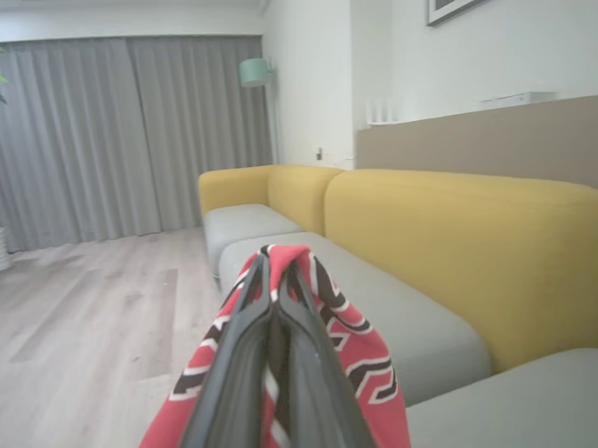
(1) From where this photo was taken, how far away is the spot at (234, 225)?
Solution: It's roughly 6.5 ft from the lens.
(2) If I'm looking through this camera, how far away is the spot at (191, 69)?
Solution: 11.0 ft.
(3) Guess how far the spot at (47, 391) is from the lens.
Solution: Close to 3.4 ft.
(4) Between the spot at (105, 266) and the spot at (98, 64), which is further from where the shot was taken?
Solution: The spot at (98, 64) is the more distant one.
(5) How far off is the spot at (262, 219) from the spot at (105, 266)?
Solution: That's roughly 4.8 ft.
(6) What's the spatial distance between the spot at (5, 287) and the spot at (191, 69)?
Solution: Just about 9.1 ft.
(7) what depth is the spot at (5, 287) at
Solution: It's 6.8 ft away.
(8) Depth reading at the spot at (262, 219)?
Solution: The spot at (262, 219) sits about 6.8 ft away.
